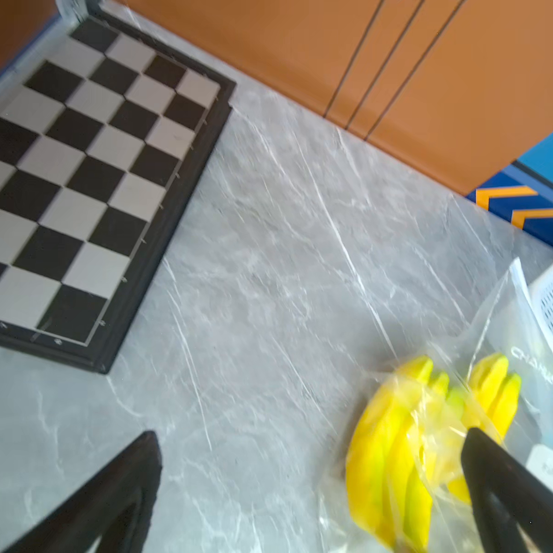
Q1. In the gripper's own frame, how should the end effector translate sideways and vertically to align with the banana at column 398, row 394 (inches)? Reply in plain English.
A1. The in-plane displacement from the gripper axis to the banana at column 398, row 394 amounts to 3.2 in to the right and 5.8 in down.

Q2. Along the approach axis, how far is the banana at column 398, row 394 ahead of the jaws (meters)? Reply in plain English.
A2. To be level with the banana at column 398, row 394, the gripper must still advance 0.154 m.

